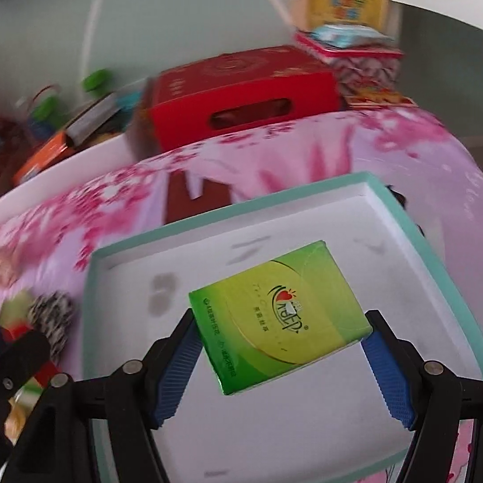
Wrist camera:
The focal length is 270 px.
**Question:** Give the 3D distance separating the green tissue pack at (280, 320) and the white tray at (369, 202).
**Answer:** 0.202 metres

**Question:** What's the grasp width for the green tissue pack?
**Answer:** 0.062 metres

